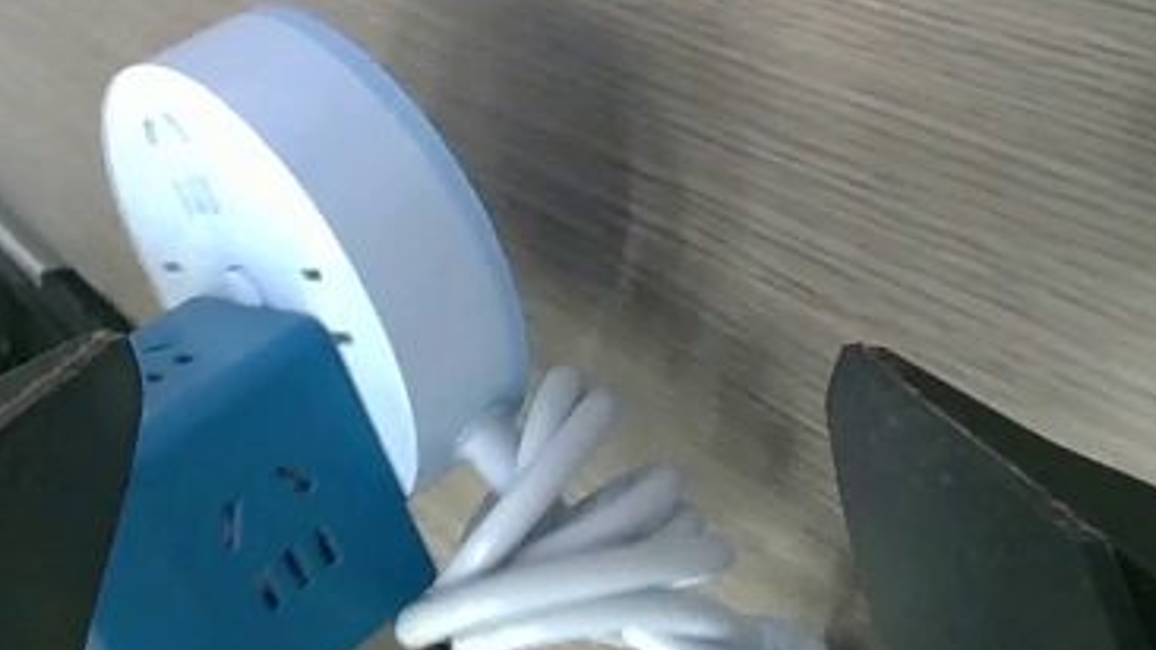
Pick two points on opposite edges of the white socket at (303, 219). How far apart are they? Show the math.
True size ~ 8.6 cm
Edges: (157, 58), (482, 415)
Size in pixels = sqrt((482 - 157)**2 + (415 - 58)**2) = 483 px
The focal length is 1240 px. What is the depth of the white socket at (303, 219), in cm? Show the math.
Distance from the camera = focal length * true size / size in pixels = 1240 * 8.6 / 483 = 22.1 cm
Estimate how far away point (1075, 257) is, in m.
0.18
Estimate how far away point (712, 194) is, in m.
0.24
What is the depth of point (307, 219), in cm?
20.4
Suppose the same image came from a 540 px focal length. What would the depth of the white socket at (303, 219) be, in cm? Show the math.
Distance from the camera = focal length * true size / size in pixels = 540 * 8.6 / 483 = 9.6 cm
